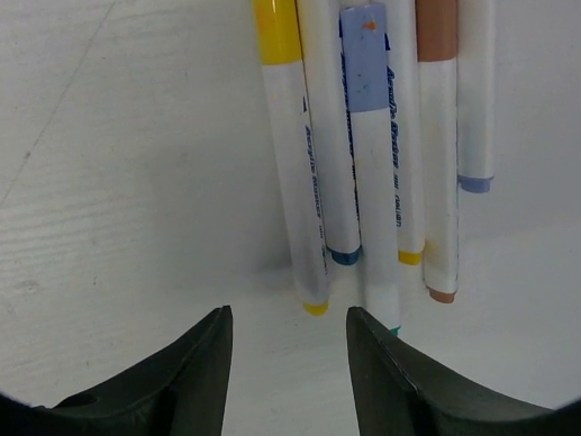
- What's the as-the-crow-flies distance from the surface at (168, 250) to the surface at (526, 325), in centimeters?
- The distance is about 16.3 cm.
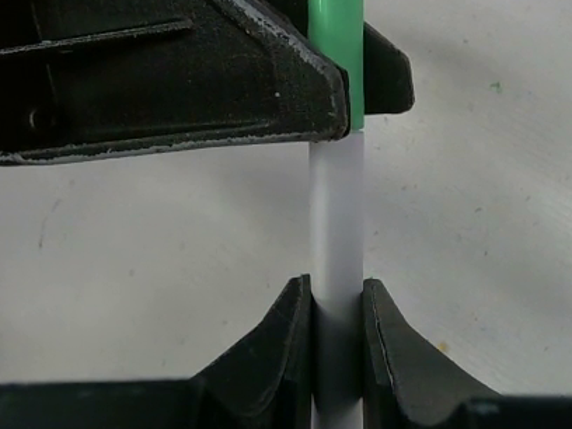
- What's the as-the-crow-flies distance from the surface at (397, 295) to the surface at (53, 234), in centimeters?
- The distance is about 27.9 cm.
